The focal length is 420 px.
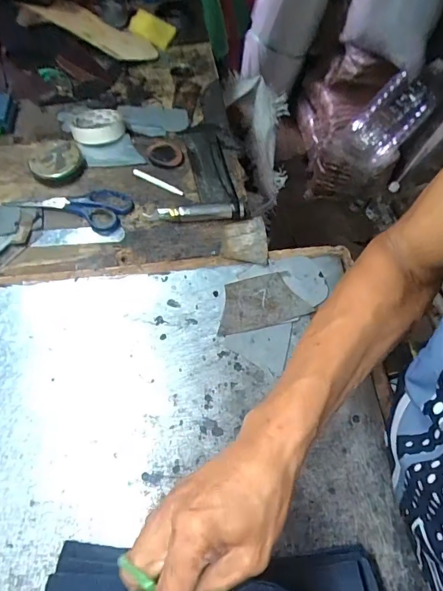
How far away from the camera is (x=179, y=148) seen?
2.161ft

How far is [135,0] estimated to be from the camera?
2.948ft

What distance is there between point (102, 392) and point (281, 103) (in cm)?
82.5

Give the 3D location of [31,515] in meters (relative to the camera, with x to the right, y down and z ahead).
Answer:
(-0.182, 0.211, 0.402)

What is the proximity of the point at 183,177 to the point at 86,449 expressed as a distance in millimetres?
406

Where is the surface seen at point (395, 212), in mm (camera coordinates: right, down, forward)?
(687, -325, 1652)

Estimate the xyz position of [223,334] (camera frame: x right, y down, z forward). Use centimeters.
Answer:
(0.3, 4.6, 49.2)

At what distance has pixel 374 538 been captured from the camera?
1.307 ft

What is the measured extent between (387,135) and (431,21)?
0.542 meters

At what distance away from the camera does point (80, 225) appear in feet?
1.953

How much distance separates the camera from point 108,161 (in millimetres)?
657

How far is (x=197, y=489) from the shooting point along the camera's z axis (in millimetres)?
273

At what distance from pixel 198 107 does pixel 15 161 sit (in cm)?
32.4

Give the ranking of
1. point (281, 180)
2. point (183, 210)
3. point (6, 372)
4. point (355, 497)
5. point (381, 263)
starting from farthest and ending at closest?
1. point (281, 180)
2. point (183, 210)
3. point (6, 372)
4. point (355, 497)
5. point (381, 263)

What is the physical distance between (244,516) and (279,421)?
0.067m

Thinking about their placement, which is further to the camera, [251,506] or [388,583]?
[388,583]

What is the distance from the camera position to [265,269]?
1.725ft

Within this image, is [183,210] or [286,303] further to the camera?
[183,210]

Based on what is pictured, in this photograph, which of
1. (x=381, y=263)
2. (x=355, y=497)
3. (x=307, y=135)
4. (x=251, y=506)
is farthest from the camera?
(x=307, y=135)

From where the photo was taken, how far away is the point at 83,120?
0.692 m

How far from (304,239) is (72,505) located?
1445 millimetres

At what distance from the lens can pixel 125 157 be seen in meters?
0.653
